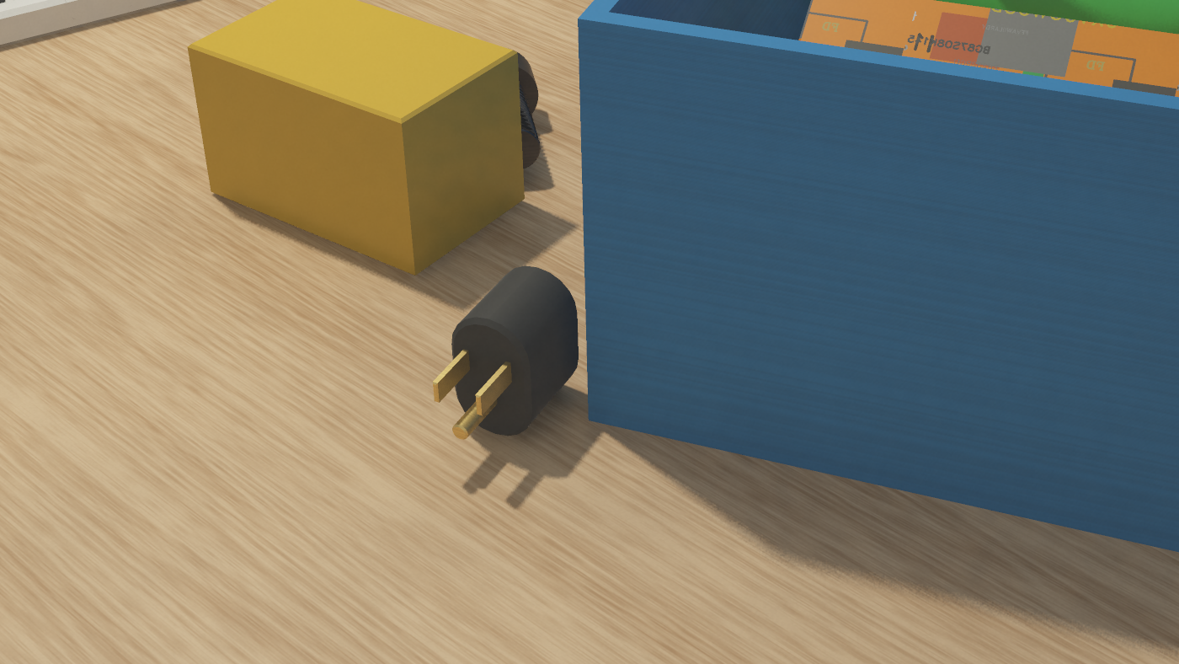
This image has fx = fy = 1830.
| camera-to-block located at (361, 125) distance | 53.9 cm |
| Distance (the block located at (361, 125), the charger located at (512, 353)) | 10.4 cm |
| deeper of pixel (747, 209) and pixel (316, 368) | pixel (316, 368) |
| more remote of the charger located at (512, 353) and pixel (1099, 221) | the charger located at (512, 353) |
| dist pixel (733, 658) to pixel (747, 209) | 10.7 cm |
